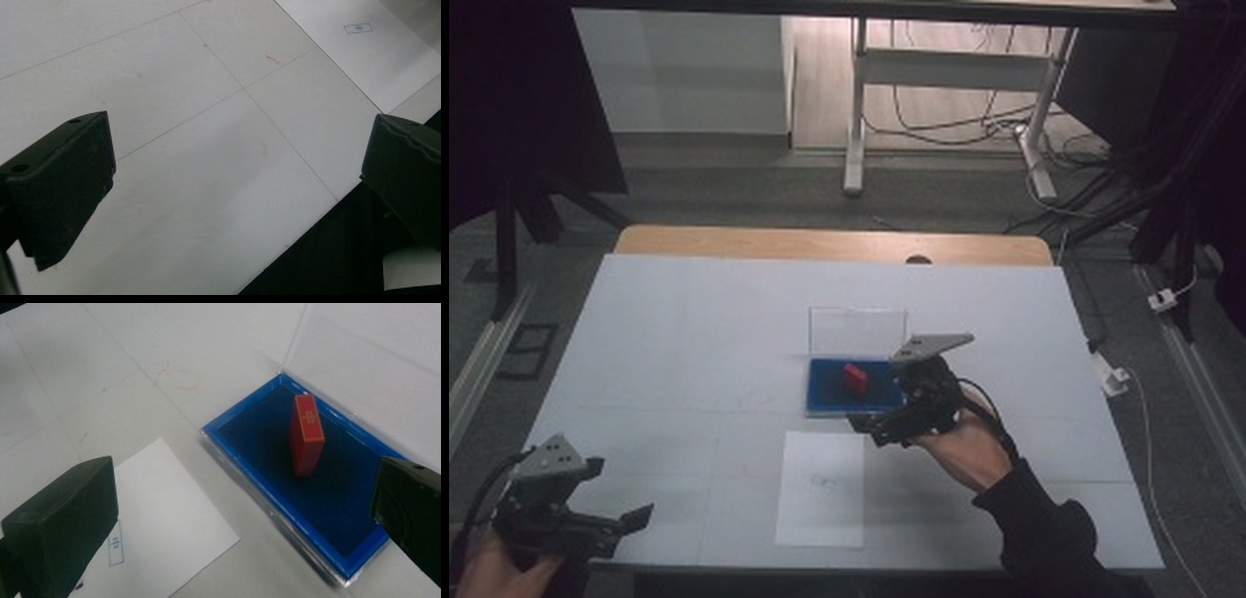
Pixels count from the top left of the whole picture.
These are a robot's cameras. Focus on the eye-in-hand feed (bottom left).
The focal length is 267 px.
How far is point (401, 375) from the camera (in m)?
0.222
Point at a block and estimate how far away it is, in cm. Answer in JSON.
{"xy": [306, 433], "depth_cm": 13.8}
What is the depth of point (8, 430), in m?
0.253
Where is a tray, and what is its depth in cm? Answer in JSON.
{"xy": [247, 469], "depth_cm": 17.9}
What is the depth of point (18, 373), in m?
0.295
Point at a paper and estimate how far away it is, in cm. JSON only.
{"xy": [162, 511], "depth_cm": 18.9}
